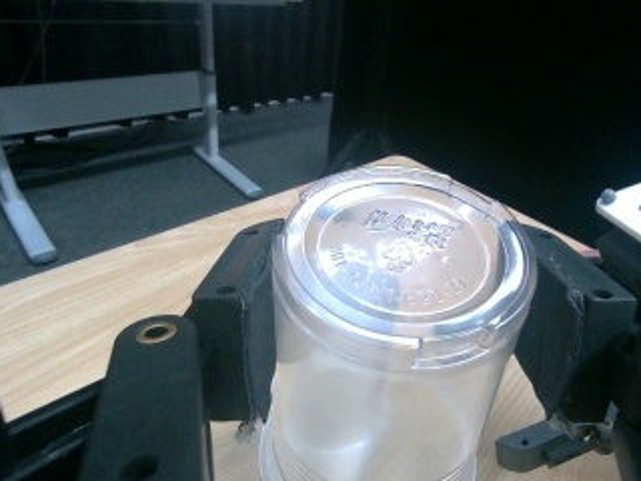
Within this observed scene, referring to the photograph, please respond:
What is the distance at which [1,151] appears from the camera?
1400mm

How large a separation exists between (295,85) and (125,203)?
136.0 cm

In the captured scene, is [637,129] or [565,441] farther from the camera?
[637,129]

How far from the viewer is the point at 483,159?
1233 mm

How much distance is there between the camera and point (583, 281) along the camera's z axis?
0.073 m

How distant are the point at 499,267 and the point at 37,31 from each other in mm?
1982

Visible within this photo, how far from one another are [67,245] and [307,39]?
172.1 cm

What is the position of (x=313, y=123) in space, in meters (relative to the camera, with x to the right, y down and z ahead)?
(-0.036, -0.658, 2.455)

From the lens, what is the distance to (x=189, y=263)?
48.3cm

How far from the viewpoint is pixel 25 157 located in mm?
1755

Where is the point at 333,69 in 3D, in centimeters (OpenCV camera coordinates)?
(8.4, -106.5, 270.3)

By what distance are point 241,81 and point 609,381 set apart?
2456mm

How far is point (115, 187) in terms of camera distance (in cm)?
169.4

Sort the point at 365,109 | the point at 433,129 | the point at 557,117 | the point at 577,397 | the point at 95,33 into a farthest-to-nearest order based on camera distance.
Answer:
the point at 95,33, the point at 365,109, the point at 433,129, the point at 557,117, the point at 577,397

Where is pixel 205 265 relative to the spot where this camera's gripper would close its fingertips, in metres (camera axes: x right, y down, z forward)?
(-0.142, 0.020, 0.368)

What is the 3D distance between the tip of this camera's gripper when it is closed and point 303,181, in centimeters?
179.5

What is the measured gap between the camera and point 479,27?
1.134 m

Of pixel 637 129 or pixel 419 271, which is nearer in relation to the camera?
pixel 419 271

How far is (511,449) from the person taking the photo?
18.1 cm

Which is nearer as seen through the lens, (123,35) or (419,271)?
(419,271)

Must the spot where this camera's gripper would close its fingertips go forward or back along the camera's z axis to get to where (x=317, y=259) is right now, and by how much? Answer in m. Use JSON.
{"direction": "back", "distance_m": 0.026}

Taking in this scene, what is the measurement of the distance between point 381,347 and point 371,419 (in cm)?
2.1

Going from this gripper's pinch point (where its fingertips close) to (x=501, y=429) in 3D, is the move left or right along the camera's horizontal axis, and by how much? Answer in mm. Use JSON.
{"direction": "right", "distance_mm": 131}

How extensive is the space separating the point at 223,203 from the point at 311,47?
4.314ft

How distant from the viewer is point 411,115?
1.424m

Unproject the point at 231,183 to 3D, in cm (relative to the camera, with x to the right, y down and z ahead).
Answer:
(-35.7, -23.1, 179.0)

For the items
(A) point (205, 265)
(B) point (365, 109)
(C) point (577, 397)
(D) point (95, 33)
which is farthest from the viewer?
(D) point (95, 33)
